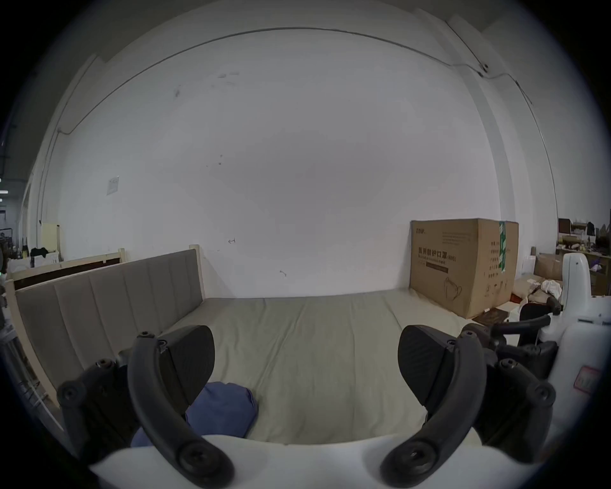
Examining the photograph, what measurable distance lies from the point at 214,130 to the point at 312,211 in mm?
965

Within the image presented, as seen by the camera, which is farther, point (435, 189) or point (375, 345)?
point (435, 189)

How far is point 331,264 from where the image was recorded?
118.3 cm

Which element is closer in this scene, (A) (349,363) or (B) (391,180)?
(A) (349,363)

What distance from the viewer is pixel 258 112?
1.067m

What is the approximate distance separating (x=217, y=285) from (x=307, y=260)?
0.658m

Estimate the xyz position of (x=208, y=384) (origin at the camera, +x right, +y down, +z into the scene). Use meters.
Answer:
(-0.288, 0.413, 0.382)

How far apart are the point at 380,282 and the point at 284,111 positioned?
142.4cm

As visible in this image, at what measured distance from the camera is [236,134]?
1076 millimetres

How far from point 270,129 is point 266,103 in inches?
10.11

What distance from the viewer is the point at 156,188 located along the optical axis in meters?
1.074

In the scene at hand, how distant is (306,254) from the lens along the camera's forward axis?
1170mm

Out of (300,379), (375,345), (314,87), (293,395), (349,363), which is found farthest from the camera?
(314,87)

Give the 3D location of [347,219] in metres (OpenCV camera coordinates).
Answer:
(0.275, -0.169, 1.163)

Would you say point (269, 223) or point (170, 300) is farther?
point (269, 223)

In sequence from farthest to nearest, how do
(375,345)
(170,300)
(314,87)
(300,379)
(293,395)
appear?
1. (314,87)
2. (170,300)
3. (375,345)
4. (300,379)
5. (293,395)

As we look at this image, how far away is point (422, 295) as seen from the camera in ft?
3.338

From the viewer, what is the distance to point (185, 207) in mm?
1104

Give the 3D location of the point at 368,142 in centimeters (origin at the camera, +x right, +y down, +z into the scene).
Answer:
(45.0, -74.4, 111.9)

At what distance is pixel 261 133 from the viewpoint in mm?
1084

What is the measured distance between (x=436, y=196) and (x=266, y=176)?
1301 millimetres

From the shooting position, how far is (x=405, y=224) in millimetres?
1183

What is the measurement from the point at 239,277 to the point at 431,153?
1777 millimetres
